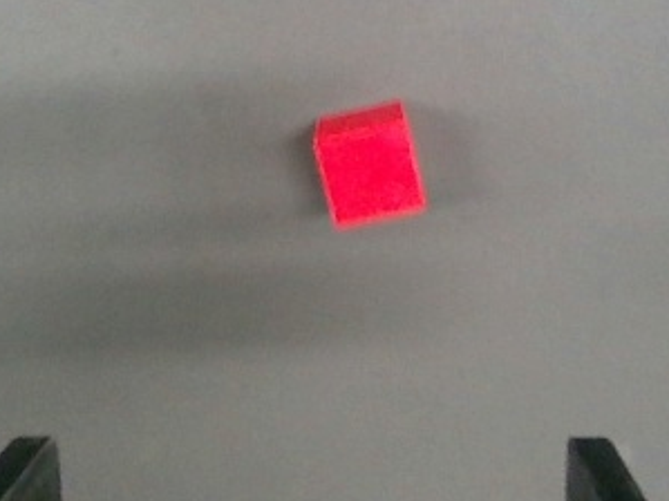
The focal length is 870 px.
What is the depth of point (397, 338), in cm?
36.5
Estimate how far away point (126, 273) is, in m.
0.357
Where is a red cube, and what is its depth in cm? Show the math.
Location: (363, 148)
Opposite edges: (320, 177), (414, 153)
Apparent size = sqrt((414 - 320)^2 + (177 - 153)^2) = 97 px
Physical size: about 3.5 cm
Distance = focal length * physical size / apparent size = 870 * 3.5 / 97 = 31.4 cm
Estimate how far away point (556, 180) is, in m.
0.347
